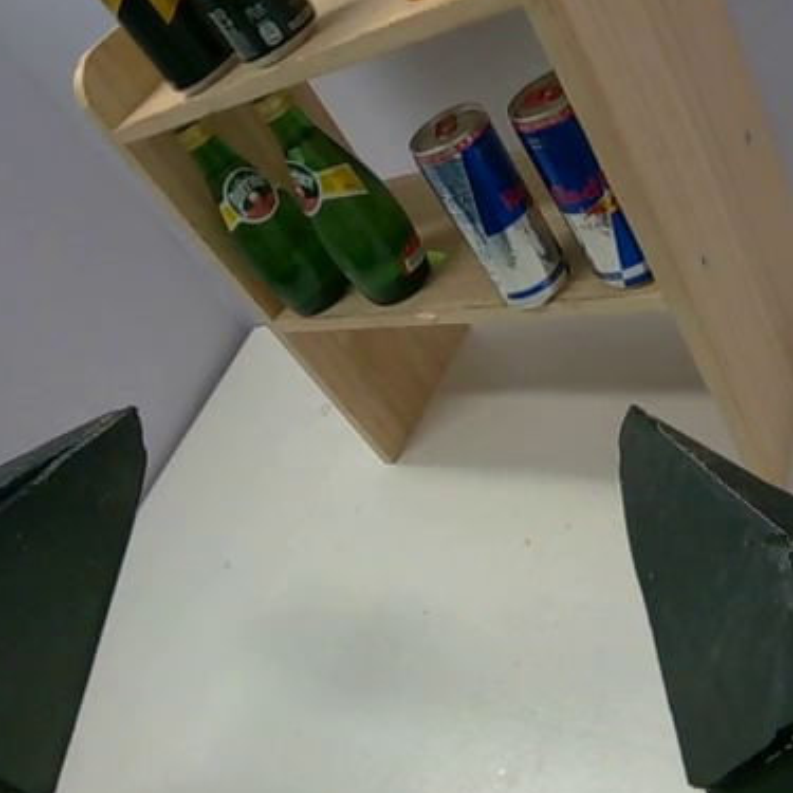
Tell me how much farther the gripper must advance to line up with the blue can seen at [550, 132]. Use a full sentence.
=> The fingertips would come level with the blue can seen at [550, 132] after a forward move of 296 millimetres.
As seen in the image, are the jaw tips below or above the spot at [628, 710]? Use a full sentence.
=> The jaw tips appear above the spot at [628, 710] in the image.
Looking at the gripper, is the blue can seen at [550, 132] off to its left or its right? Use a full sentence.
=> From the hand's current position, the blue can seen at [550, 132] is to the right.
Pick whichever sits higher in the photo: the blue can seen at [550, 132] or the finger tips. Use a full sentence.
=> In the photo, the blue can seen at [550, 132] appears higher than the finger tips.
